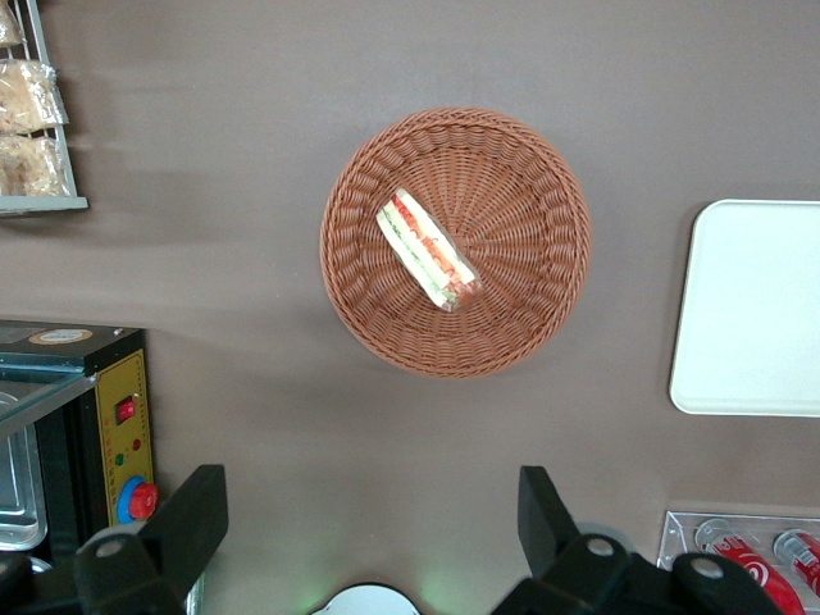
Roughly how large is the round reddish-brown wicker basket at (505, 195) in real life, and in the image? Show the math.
Physical span ≈ 29.0 cm
Edges: (320, 242), (590, 242)
Span in the image = 590 − 320 = 270 px
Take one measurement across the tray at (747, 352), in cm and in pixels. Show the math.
Physical span ≈ 26.7 cm
Edges: (745, 201), (745, 414)
Span in the image = 414 − 201 = 213 px
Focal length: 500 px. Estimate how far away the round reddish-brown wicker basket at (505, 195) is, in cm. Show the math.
Depth = focal length × physical span ÷ span in the image = 500 × 29.0 ÷ 270 = 53.7 cm
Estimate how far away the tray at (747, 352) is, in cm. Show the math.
Depth = focal length × physical span ÷ span in the image = 500 × 26.7 ÷ 213 = 62.7 cm
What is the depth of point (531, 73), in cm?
54.9
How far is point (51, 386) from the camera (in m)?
0.48
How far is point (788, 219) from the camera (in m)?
0.58
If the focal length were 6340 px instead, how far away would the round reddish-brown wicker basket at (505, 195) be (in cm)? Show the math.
Depth = focal length × physical span ÷ span in the image = 6340 × 29.0 ÷ 270 = 681.0 cm
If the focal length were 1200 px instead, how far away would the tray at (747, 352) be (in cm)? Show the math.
Depth = focal length × physical span ÷ span in the image = 1200 × 26.7 ÷ 213 = 150.4 cm
